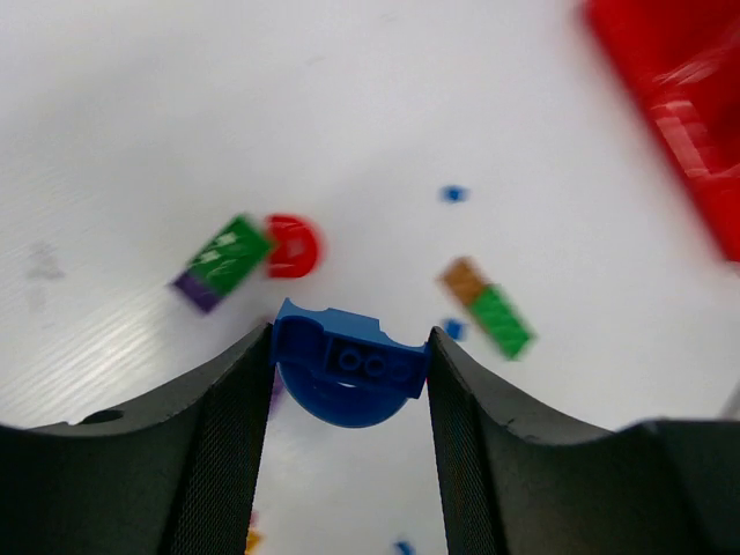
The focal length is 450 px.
[request] Need depth of the green-and-purple brick at (222, 263) from the camera.
A: 1.120 meters
B: 0.281 meters
C: 0.561 meters
[reply] B
[request] Depth check: which is nearer the camera, the blue lego or the green-and-orange brick at (488, 309)?
A: the blue lego
B: the green-and-orange brick
[reply] A
[request] dist the blue lego at (348, 371) to the green-and-purple brick at (222, 263)?
A: 0.347 meters
B: 0.087 meters
C: 0.173 meters
[reply] C
[request] Determine the physical width of the blue lego.
A: 0.021 meters
B: 0.045 meters
C: 0.098 meters
[reply] B
